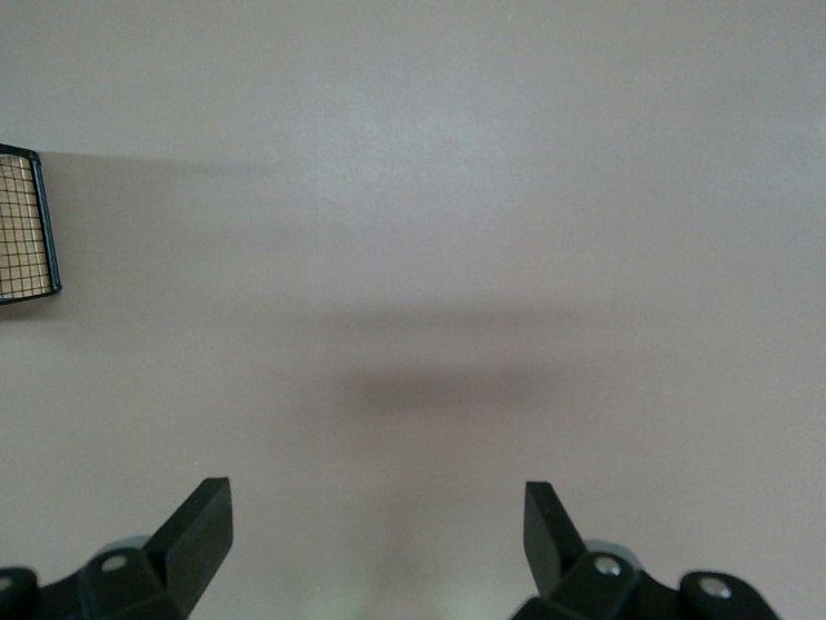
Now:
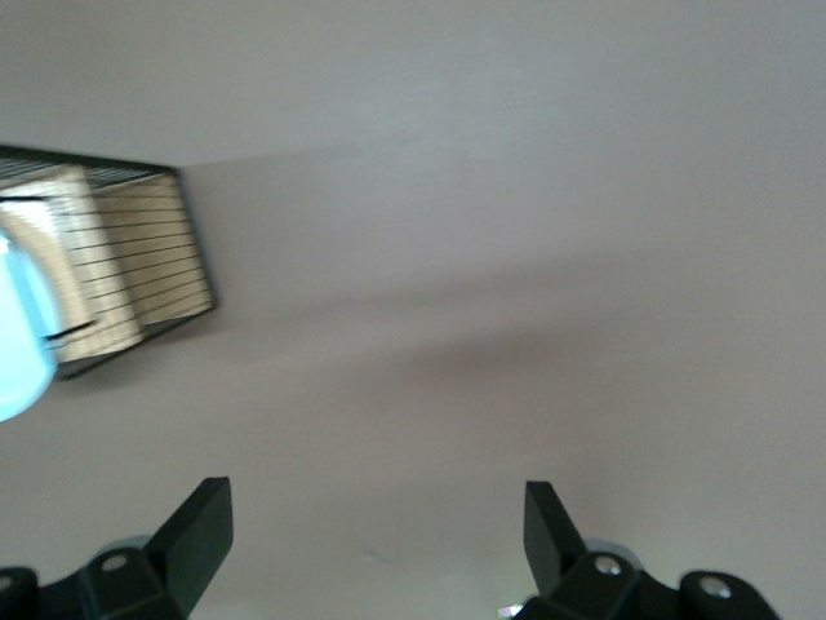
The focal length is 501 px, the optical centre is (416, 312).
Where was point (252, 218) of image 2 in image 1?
[105, 215]
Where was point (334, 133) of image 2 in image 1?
[196, 150]
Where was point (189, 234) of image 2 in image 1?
[36, 218]
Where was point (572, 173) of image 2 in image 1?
[413, 229]
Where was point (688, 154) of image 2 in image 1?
[520, 231]
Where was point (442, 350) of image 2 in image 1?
[271, 373]
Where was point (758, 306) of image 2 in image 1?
[568, 380]
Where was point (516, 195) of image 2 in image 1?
[359, 239]
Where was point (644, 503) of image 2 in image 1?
[447, 549]
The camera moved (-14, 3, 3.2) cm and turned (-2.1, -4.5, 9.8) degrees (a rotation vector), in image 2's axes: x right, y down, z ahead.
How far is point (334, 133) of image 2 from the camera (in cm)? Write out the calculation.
Match in image 1: (196, 150)
Lens distortion: small
Corrected for the turn = (196, 150) rotated by (2.1, 4.5, -9.8) degrees = (214, 171)
Parallax in x = 214 - 334 = -120 px
Pixels from centre = 214 - 416 = -202 px
Depth = (focal length * move right - pixels from centre * move ahead) / parallax = (501 * (-14) - (-202) * 3.2) / (-120) = (-7014 - (-646.4)) / (-120) = -6367.6 / (-120) = 53.1 cm
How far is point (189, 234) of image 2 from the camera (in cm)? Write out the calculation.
Match in image 1: (36, 218)
Lens distortion: small
Corrected for the turn = (36, 218) rotated by (2.1, 4.5, -9.8) degrees = (82, 264)
Parallax in x = 82 - 189 = -107 px
Pixels from centre = 82 - 416 = -334 px
Depth = (focal length * move right - pixels from centre * move ahead) / parallax = (501 * (-14) - (-334) * 3.2) / (-107) = (-7014 - (-1068.8)) / (-107) = -5945.2 / (-107) = 55.6 cm
